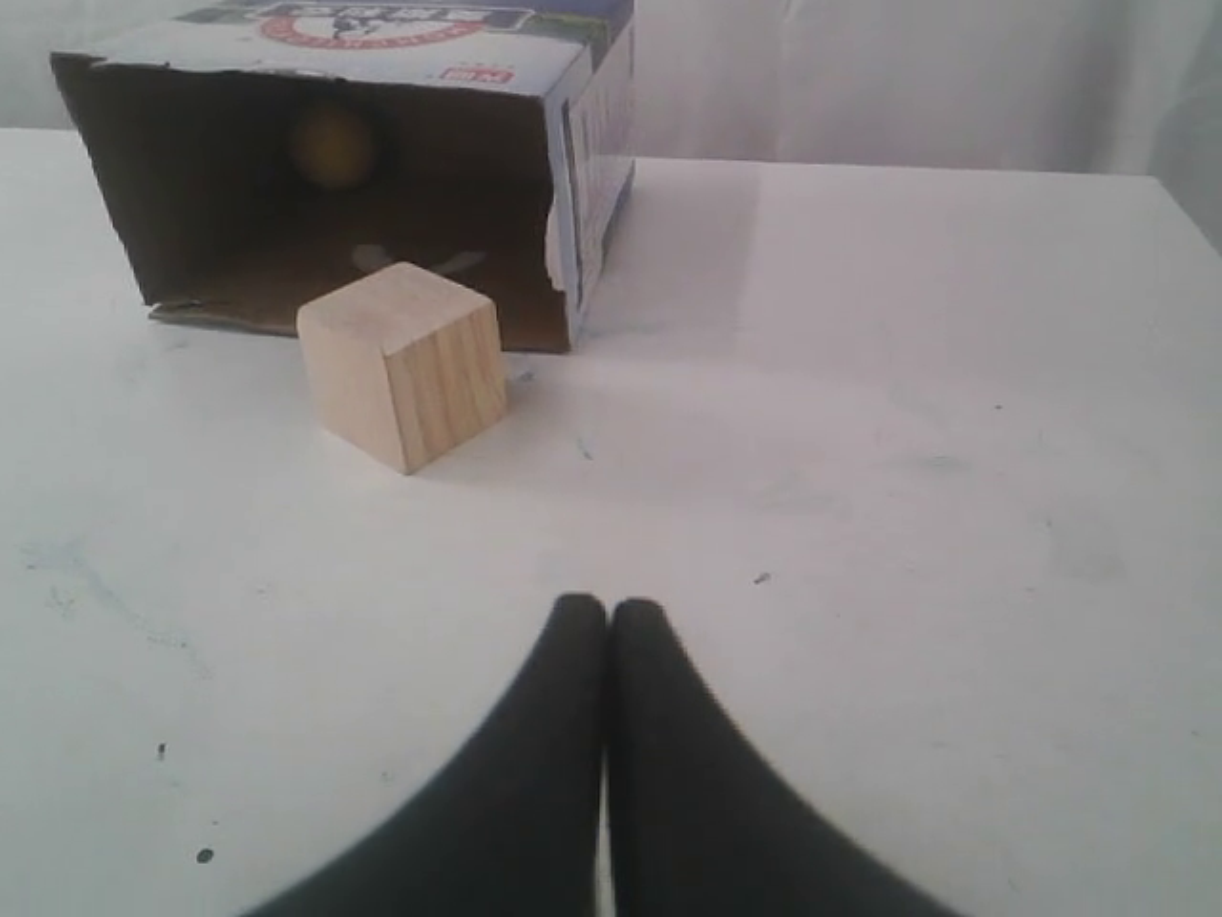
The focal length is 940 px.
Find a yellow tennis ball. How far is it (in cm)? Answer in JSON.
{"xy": [331, 140], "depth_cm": 62.2}
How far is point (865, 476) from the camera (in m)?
0.39
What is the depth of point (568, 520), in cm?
37.4
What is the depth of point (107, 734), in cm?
29.9
